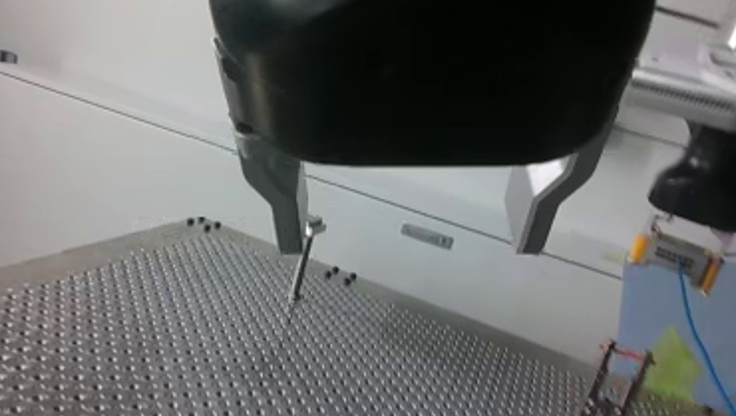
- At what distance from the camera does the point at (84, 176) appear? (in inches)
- About 64.3 in.
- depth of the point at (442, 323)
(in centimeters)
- Estimated at 82.0 cm.
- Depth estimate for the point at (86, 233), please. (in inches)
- Close to 65.4 in.
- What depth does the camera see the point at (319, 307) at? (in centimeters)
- Estimated at 75.9 cm.
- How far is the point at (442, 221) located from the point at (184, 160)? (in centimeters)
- Approximately 67.6 cm.
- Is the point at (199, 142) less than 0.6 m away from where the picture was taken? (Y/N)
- N
